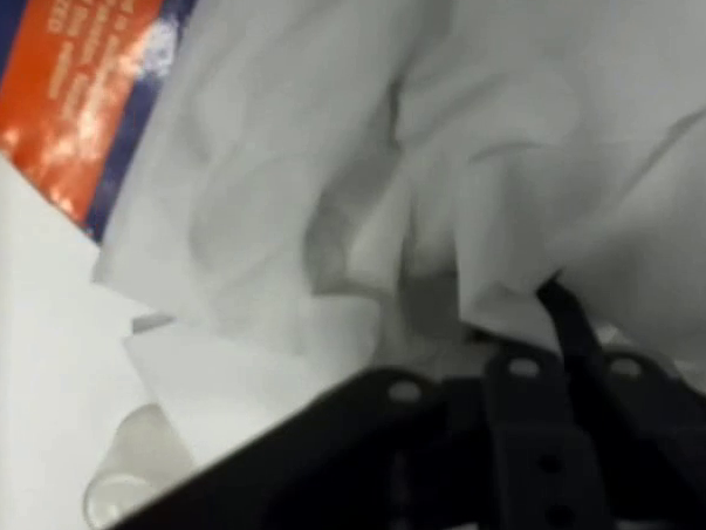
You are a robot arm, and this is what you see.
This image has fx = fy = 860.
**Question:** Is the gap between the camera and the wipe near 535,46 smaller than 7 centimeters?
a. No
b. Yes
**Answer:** a

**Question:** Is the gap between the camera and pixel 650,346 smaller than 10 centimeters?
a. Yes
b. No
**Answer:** b

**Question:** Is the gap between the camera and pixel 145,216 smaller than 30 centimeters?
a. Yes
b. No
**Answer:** a

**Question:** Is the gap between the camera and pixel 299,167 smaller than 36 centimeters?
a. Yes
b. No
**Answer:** a

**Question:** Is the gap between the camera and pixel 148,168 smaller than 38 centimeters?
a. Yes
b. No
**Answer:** a

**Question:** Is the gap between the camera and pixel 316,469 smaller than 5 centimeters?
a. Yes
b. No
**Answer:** b

